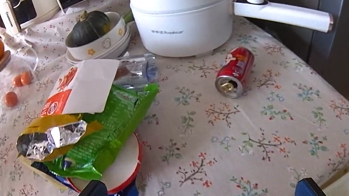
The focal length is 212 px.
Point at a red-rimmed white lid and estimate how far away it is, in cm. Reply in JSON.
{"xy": [126, 165], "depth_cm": 25.3}
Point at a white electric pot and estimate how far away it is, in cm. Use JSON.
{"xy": [181, 11], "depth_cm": 34.5}
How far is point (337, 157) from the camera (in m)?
0.268
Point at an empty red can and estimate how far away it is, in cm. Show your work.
Pixel: (234, 72)
Edges: (221, 67), (248, 76)
Apparent size = √((248 - 221)² + (76 - 67)²) = 28 px
Actual size ≈ 4.6 cm
Depth = focal length × actual size / apparent size = 212 × 4.6 / 28 = 34.8 cm
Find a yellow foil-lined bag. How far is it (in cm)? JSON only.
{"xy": [49, 136], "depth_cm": 19.7}
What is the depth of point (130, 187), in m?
0.264
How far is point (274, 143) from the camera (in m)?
0.298
